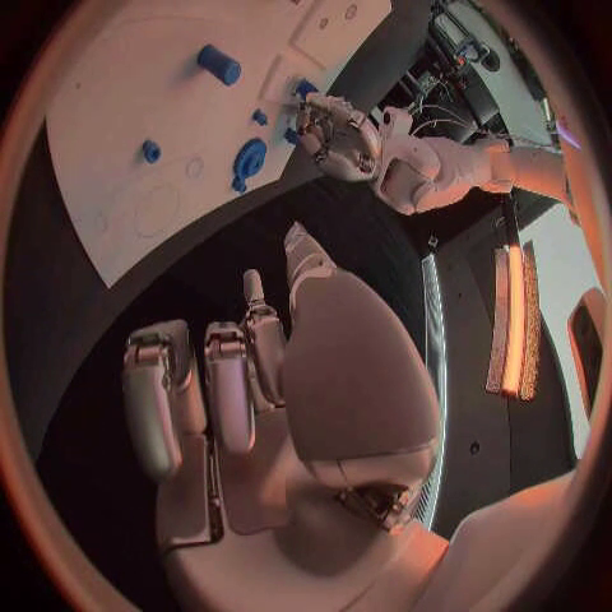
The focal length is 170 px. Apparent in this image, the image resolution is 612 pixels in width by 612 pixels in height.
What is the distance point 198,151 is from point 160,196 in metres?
0.06

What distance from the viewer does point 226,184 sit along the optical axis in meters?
0.24

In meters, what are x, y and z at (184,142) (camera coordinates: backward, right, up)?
(-0.123, -0.123, 0.137)

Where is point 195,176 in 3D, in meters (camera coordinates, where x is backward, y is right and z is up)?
(-0.174, -0.137, 0.134)

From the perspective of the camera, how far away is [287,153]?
32.5 cm

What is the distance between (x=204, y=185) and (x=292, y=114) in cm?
17.7

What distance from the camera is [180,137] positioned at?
115mm

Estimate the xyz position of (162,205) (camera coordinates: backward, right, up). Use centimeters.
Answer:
(-15.7, -17.1, 9.8)

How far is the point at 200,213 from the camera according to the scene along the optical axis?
23.9cm

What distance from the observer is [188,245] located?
28.9 cm

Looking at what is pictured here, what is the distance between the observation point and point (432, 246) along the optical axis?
2.21 metres

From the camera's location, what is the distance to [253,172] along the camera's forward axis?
247mm

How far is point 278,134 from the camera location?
24.6 centimetres

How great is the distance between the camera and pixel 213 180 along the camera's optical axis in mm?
210
